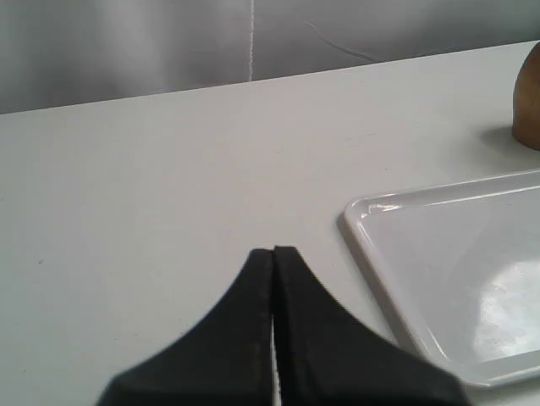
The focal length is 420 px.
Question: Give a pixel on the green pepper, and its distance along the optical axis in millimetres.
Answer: There isn't a green pepper in this view.

Question: Looking at this photo, what's the depth of the point at (312, 208) in millimetres? Use a full sentence.
Answer: The distance between the lens and the point at (312, 208) is 395 mm.

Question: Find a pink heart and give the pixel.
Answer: The camera can't see the pink heart from here.

Question: Estimate depth: the point at (333, 191). (in millimetres) Use a full sentence.
Answer: In this image, the depth of the point at (333, 191) is roughly 407 mm.

Question: How far is the point at (514, 310) away from the tray at (358, 221) in millimetres? Use a full sentence.
Answer: In the real scene, the point at (514, 310) and the tray at (358, 221) are separated by 129 mm, point to point.

